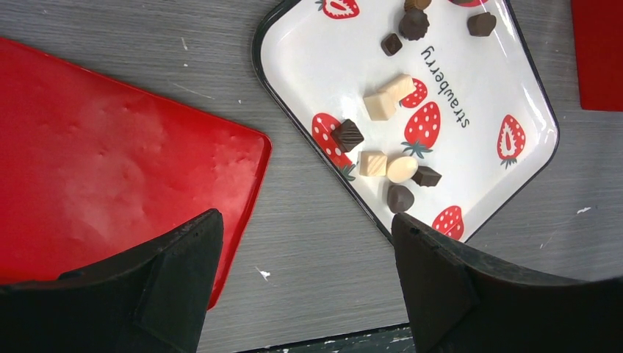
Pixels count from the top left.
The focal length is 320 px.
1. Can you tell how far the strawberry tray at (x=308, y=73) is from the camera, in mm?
311
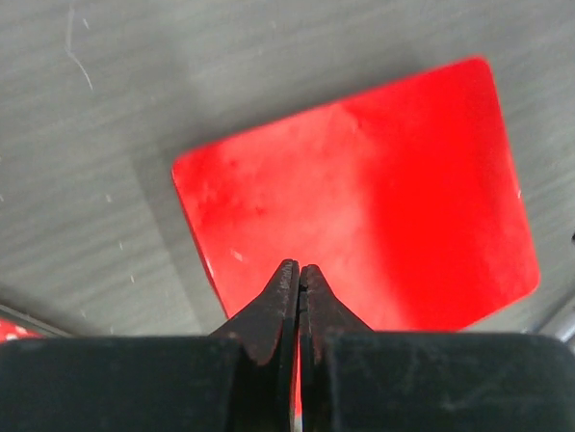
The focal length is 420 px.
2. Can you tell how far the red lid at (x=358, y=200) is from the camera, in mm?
289
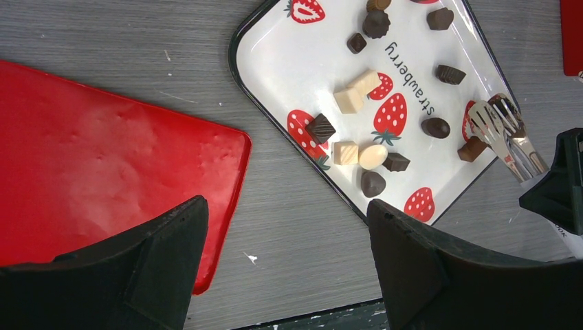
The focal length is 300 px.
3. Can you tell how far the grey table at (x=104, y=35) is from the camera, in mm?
269
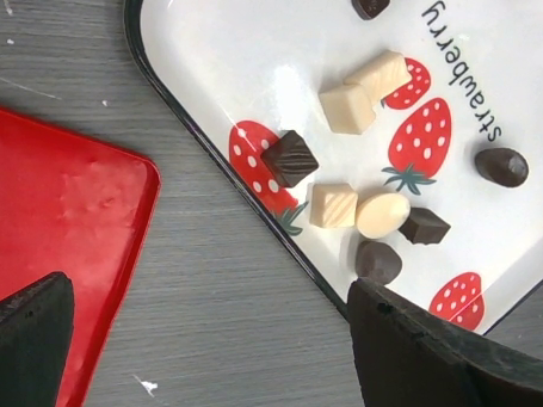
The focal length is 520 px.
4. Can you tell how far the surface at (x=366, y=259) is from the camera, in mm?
348
